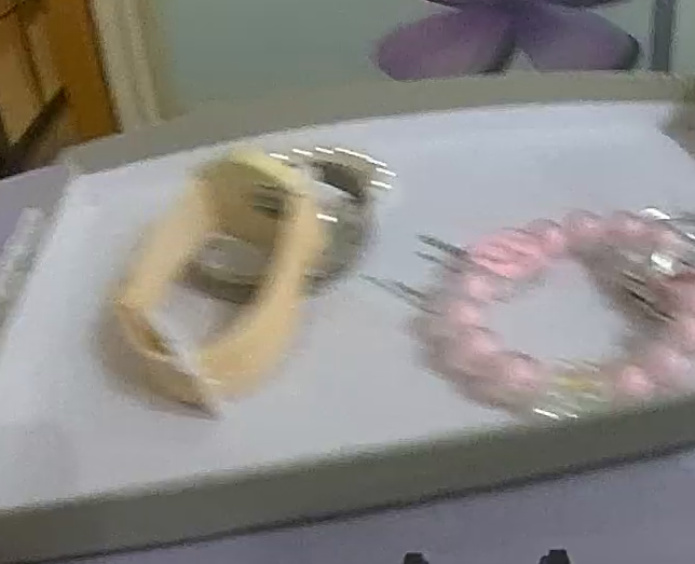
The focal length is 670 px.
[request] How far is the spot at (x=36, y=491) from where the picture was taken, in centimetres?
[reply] 16.3cm
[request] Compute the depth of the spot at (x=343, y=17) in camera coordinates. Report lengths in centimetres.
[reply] 62.5cm
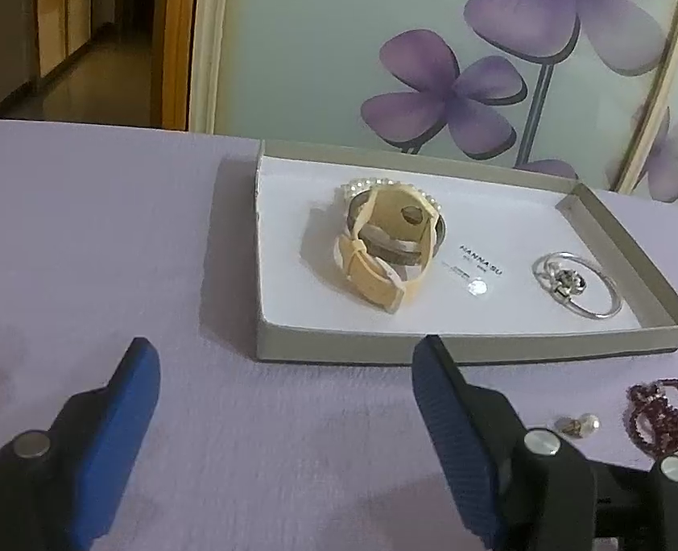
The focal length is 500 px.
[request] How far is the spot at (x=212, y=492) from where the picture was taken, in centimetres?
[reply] 17.7cm
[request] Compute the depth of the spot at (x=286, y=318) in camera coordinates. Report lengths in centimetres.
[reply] 25.7cm
